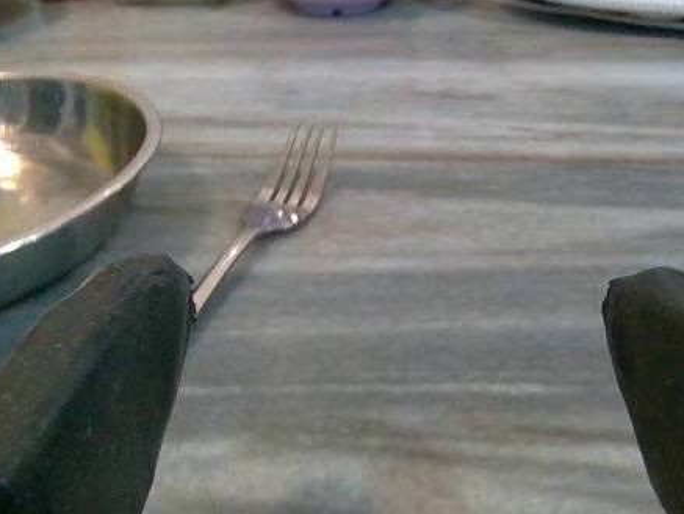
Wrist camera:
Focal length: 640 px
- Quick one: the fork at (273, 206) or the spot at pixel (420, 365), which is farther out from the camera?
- The fork at (273, 206)
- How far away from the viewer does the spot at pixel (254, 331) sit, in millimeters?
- 170 mm
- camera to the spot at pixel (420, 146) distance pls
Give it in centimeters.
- 26.1 cm
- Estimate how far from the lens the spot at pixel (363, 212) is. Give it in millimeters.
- 218 mm
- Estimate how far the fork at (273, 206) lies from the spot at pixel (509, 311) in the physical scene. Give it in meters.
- 0.092 m
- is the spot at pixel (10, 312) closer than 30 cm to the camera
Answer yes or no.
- Yes
